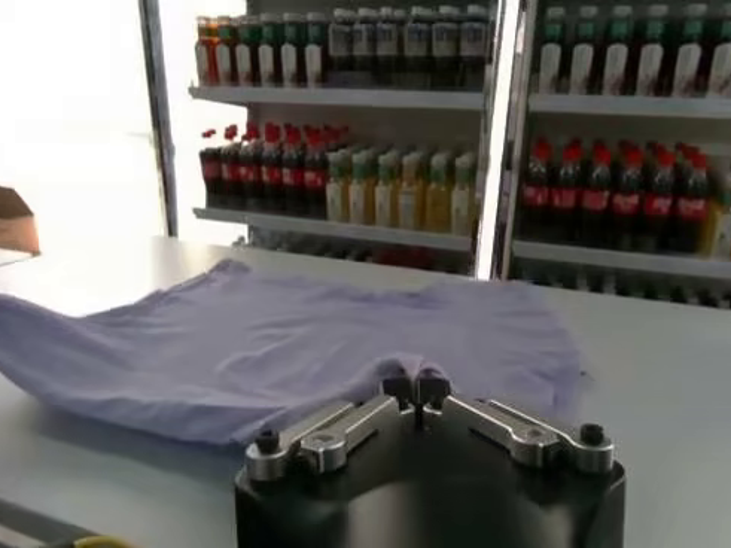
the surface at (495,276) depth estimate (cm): 122
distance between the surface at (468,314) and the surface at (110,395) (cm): 42
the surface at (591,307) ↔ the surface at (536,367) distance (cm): 21
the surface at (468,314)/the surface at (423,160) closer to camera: surface at (468,314)
